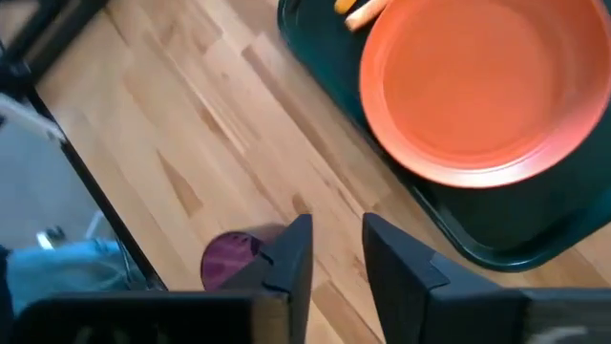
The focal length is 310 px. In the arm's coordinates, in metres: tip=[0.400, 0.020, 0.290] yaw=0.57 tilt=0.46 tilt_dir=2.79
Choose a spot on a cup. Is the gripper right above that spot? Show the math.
Cup: at (234, 257)
Going straight down, the gripper lands at: (386, 187)
Error right in the image ≈ -0.144 m
Error up in the image ≈ -0.069 m
Image right, in the arm's axes = (cos(yaw), sin(yaw)) = (cos(0.57), sin(0.57)) = (0.842, 0.540)
Image up, in the arm's axes = (-sin(yaw), cos(yaw)) = (-0.540, 0.842)
Move = error right · image right + error up · image up = -0.144 · (0.842, 0.540) + (-0.069) · (-0.540, 0.842) = (-0.084, -0.136) m
New position = tip + move = (0.400, 0.020) + (-0.084, -0.136) = (0.316, -0.116) m
Length of the move = √((-0.084)² + (-0.136)²) = 0.160 m
Lined up (within 0.02 m)? 0.160 ≥ 0.02, so no
